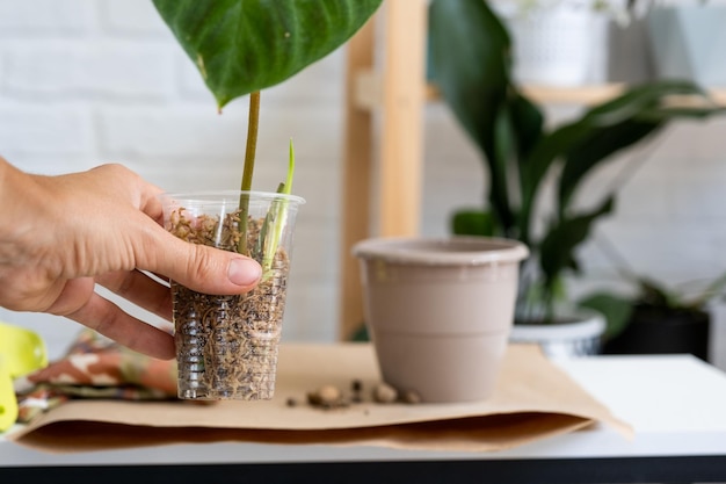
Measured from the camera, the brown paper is 96.2 cm away.
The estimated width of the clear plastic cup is 6.0 cm.
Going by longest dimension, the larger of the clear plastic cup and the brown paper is the brown paper.
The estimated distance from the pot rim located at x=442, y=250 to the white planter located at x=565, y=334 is 37.6 cm.
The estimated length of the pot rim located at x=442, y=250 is 12.9 cm.
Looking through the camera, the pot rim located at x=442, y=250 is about 112.5 cm away.
